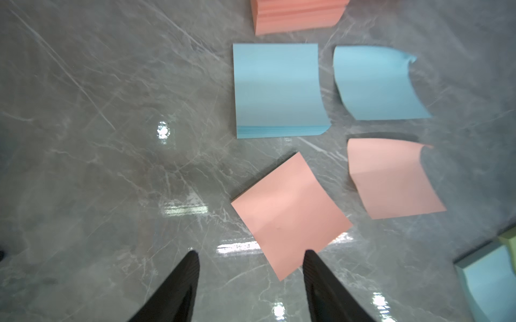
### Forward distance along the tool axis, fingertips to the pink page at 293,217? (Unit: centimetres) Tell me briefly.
Approximately 6 centimetres.

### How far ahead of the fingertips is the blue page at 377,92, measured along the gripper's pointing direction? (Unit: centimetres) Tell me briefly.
12 centimetres along the approach axis.

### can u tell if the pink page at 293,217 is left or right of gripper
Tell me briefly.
Easy: right.

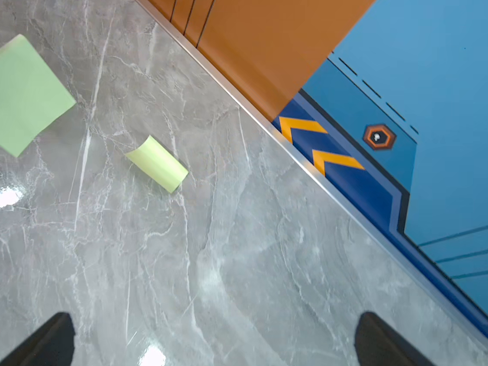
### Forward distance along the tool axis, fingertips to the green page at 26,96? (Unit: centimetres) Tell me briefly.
Approximately 19 centimetres.

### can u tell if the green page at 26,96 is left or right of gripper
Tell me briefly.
Easy: left.

